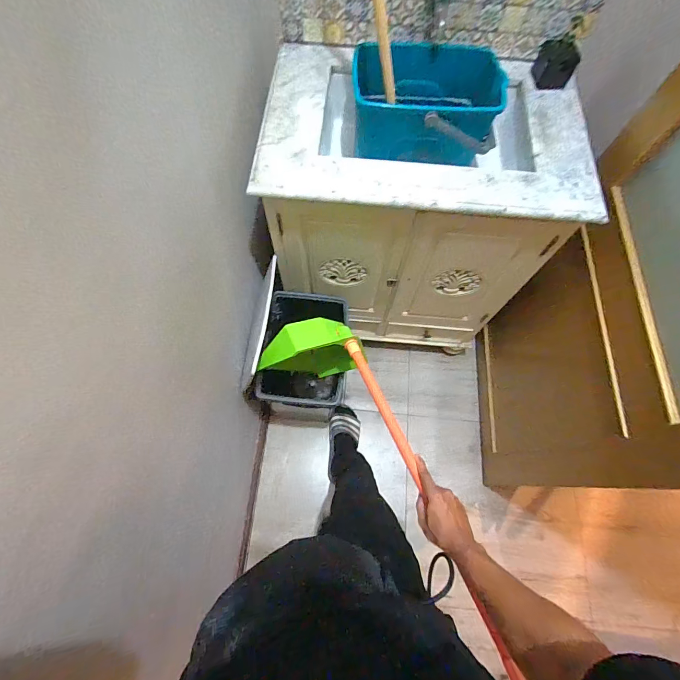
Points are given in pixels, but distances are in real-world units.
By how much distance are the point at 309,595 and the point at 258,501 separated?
907mm

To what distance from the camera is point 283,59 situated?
2.785 ft

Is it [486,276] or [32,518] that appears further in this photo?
[486,276]

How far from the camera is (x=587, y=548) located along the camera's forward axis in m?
1.304

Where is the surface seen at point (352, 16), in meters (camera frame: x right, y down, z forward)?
(0.029, -0.727, 0.816)

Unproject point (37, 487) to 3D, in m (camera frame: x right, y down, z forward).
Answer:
(-0.281, 0.137, 0.339)

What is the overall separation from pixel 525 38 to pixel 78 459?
45.06 inches

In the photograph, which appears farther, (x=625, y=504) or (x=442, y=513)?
(x=625, y=504)

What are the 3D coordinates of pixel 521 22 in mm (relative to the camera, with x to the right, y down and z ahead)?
(395, -691, 792)

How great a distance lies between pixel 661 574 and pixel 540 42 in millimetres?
1716

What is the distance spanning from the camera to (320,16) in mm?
817

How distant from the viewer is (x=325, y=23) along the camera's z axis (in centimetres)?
82.7

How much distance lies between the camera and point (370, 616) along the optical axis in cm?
39.6

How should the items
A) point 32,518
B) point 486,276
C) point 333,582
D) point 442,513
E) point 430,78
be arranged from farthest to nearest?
point 486,276 > point 430,78 > point 442,513 > point 333,582 > point 32,518

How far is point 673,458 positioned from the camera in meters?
0.929

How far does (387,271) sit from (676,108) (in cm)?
61.5

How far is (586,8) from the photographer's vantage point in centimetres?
74.2

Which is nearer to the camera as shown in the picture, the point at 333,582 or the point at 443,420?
the point at 333,582

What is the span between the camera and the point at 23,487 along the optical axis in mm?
323

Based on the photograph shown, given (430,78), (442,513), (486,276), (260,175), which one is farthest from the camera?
(486,276)

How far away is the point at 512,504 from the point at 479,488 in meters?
0.119

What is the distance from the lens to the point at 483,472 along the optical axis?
4.314ft

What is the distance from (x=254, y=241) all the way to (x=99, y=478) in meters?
0.677
